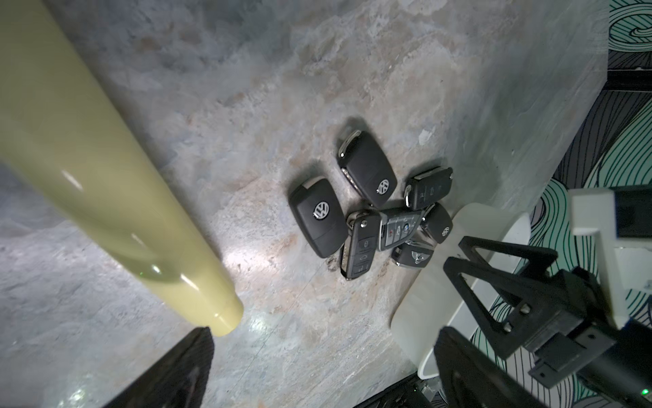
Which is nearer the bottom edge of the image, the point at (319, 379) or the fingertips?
The point at (319, 379) is closer to the bottom edge than the fingertips.

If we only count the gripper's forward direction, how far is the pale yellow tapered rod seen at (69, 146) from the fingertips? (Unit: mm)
11 mm in the pointing direction.

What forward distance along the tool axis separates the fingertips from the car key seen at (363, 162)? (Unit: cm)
The car key seen at (363, 162): 10.3 cm.

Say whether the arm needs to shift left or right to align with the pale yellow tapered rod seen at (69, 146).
Confirmed: left.

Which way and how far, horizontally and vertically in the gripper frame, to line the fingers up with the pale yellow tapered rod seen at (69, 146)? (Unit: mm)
It's 81 mm left and 71 mm up.

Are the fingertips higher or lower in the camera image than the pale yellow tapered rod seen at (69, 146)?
In the camera image, the fingertips appear lower than the pale yellow tapered rod seen at (69, 146).

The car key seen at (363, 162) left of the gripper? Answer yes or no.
No.

